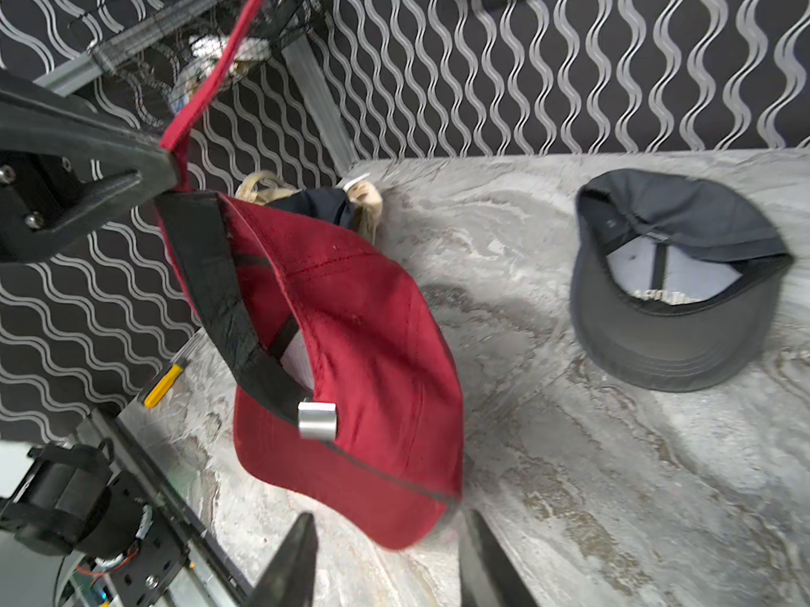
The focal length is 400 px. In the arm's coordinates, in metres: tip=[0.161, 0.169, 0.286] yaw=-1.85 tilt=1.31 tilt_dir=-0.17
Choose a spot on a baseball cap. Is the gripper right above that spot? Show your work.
Baseball cap: pixel (370, 330)
Where the gripper would land: below the image
Gap right in the image ≈ -0.044 m
Gap up in the image ≈ 0.144 m
Image right, in the arm's axes = (cos(yaw), sin(yaw)) = (cos(-1.85), sin(-1.85)) = (-0.276, -0.961)
Image up, in the arm's axes = (-sin(yaw), cos(yaw)) = (0.961, -0.276)
Move = gap right × image right + gap up × image up = -0.044 × (-0.276, -0.961) + 0.144 × (0.961, -0.276) = (0.151, 0.003) m
New position = tip + move = (0.161, 0.169) + (0.151, 0.003) = (0.312, 0.172) m
Distance to move = √(0.151² + 0.003²) = 0.151 m
Lined up (within 0.02 m)? 0.151 ≥ 0.02, so no
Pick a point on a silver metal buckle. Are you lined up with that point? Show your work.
Silver metal buckle: pixel (317, 421)
Where the gripper would land: below the image
Gap right in the image ≈ -0.080 m
Gap up in the image ≈ 0.096 m
Image right, in the arm's axes = (cos(yaw), sin(yaw)) = (cos(-1.85), sin(-1.85)) = (-0.276, -0.961)
Image up, in the arm's axes = (-sin(yaw), cos(yaw)) = (0.961, -0.276)
Move = gap right × image right + gap up × image up = -0.080 × (-0.276, -0.961) + 0.096 × (0.961, -0.276) = (0.114, 0.050) m
New position = tip + move = (0.161, 0.169) + (0.114, 0.050) = (0.275, 0.219) m
Distance to move = √(0.114² + 0.050²) = 0.124 m
Lined up (within 0.02 m)? 0.124 ≥ 0.02, so no
